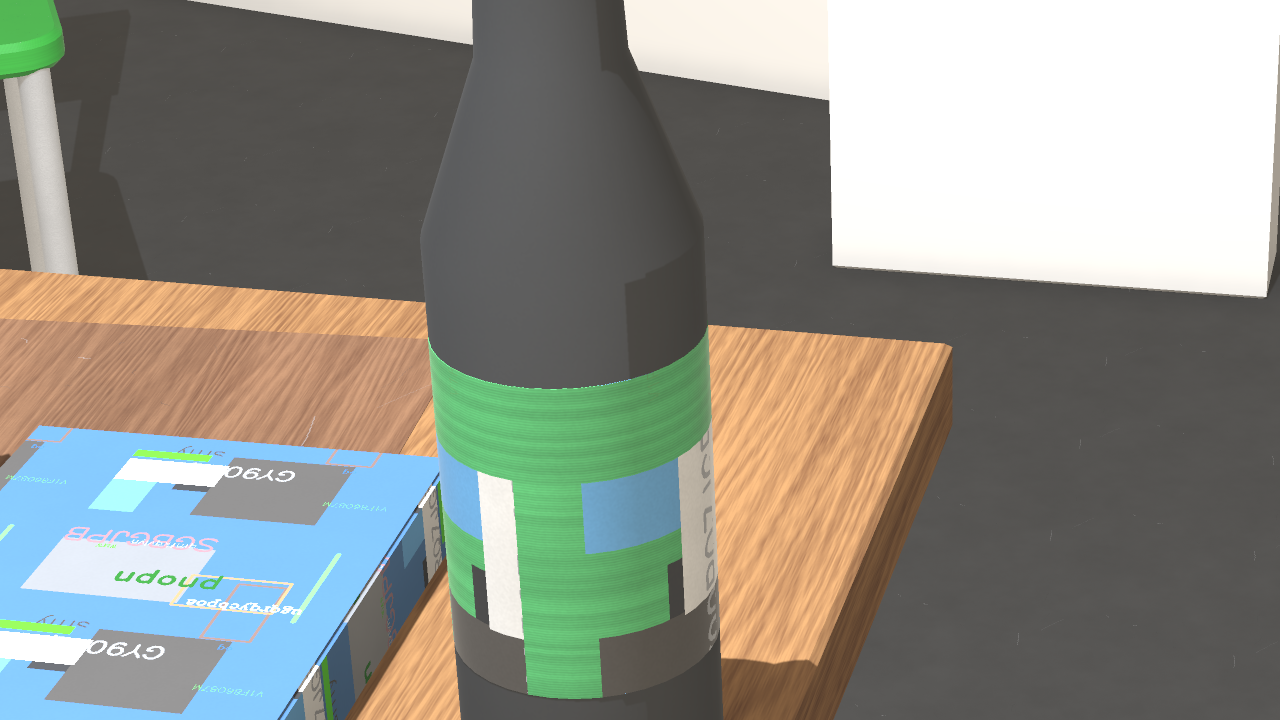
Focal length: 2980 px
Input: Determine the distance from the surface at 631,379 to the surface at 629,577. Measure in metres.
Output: 0.046 meters
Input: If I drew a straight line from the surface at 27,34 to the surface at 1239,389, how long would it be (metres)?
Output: 1.169 meters
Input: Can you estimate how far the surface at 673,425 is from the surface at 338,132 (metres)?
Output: 2.945 meters
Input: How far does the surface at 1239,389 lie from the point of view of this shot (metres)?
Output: 2.827 meters
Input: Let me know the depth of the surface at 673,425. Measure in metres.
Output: 0.627 meters
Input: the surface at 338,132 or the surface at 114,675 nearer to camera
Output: The surface at 114,675
